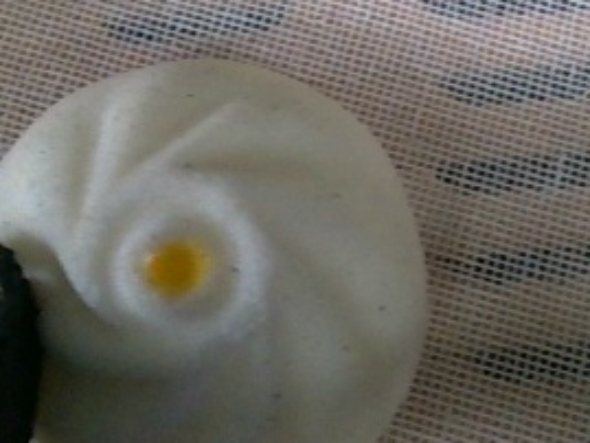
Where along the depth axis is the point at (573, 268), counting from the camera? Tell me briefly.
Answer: 124 mm from the camera.
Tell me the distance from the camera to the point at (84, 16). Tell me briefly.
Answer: The camera is 128 mm from the point at (84, 16).
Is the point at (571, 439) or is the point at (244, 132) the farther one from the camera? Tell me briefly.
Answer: Looks like the point at (571, 439).
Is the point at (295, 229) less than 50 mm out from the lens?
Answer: no
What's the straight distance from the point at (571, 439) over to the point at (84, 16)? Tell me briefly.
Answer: Somewhere around 91 mm.
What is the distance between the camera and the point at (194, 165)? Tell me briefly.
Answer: 91 mm from the camera.
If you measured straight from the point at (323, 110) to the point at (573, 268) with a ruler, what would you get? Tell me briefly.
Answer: About 46 mm, straight-line.
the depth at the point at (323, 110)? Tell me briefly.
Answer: Depth: 102 mm.
